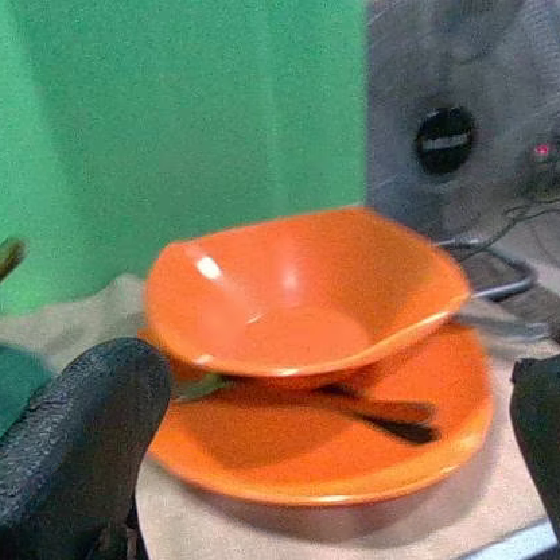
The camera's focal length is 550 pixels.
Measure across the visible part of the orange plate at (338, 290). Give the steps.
Real size ≈ 17.3 cm
Opposite edges: (148, 322), (460, 270)
Size in pixels = √((460 - 148)² + (322 - 270)²) = 316 px
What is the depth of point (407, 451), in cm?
25.8
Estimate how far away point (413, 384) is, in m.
0.300
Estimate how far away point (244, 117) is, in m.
0.422
